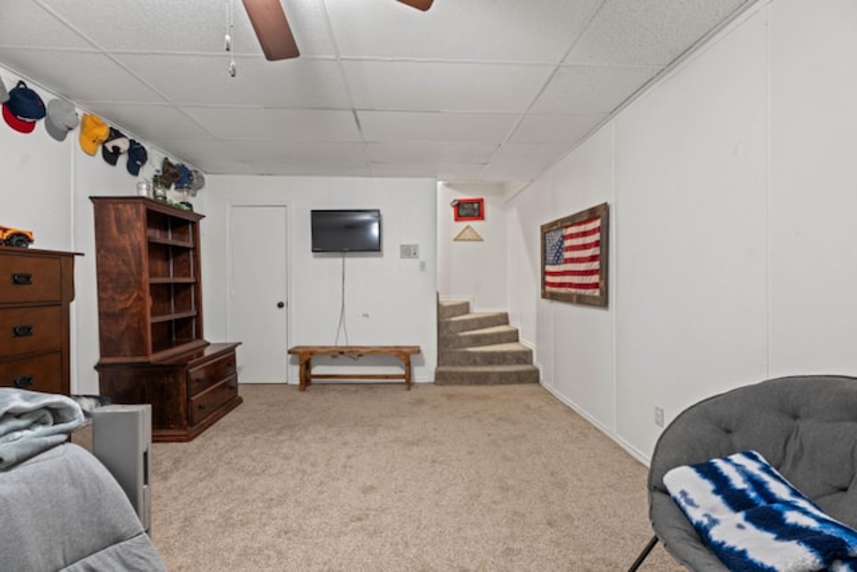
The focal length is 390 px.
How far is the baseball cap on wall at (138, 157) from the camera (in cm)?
330.1
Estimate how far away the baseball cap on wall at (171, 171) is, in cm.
363.3
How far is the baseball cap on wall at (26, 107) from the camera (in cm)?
226.6
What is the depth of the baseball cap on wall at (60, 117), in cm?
251.4
